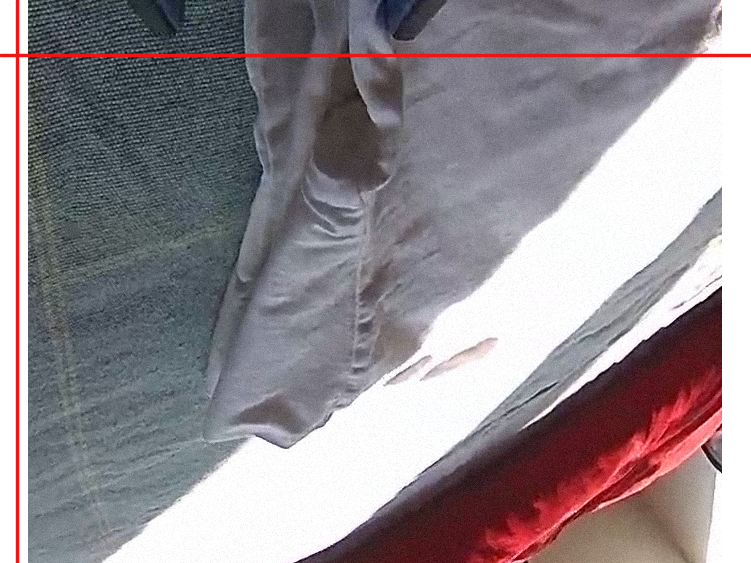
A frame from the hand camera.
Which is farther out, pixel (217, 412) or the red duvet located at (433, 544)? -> The red duvet located at (433, 544).
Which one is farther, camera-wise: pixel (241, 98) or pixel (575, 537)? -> Pixel (575, 537).
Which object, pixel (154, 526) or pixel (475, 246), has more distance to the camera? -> Pixel (154, 526).
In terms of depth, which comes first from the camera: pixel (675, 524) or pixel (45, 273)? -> Pixel (45, 273).
